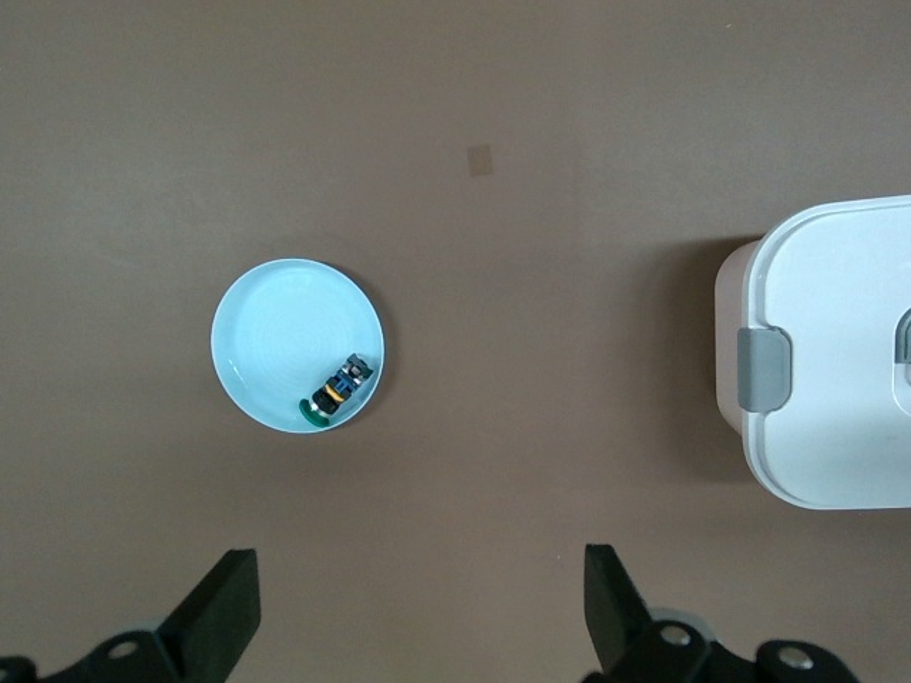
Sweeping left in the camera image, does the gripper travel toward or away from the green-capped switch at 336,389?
toward
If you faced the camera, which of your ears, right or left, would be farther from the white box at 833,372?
right
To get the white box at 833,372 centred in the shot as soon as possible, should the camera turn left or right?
right
